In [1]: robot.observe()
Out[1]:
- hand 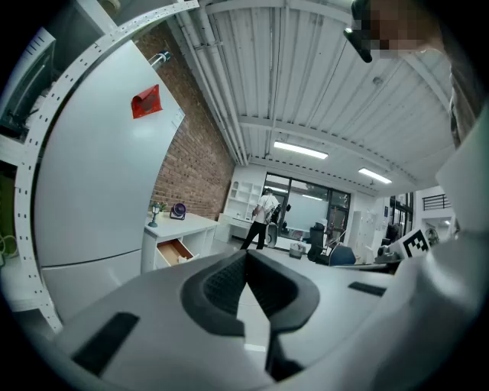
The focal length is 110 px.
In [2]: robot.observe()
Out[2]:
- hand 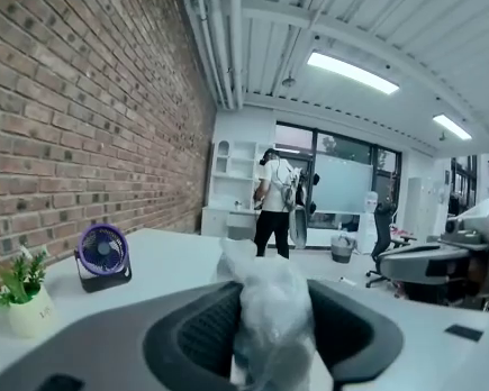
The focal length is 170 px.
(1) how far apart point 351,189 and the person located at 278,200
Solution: Roughly 259 centimetres
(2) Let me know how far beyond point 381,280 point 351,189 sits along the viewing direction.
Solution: Roughly 166 centimetres
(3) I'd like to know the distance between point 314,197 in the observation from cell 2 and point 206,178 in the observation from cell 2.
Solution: Roughly 217 centimetres
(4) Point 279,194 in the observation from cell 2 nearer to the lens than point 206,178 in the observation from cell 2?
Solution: Yes
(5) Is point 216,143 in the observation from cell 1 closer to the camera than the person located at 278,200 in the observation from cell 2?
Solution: No
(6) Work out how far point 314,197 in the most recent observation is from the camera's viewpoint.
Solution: Roughly 333 centimetres
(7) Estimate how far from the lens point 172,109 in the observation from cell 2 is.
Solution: Roughly 134 centimetres
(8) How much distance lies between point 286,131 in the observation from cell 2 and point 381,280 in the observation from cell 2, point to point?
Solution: Roughly 311 centimetres
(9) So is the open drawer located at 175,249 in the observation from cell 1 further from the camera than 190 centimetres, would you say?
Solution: No
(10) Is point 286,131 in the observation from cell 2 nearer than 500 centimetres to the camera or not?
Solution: Yes
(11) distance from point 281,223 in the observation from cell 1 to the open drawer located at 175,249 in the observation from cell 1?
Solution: Roughly 345 centimetres
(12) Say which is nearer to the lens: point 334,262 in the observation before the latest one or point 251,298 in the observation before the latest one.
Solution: Point 251,298 in the observation before the latest one
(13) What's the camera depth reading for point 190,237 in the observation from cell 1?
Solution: Roughly 150 centimetres
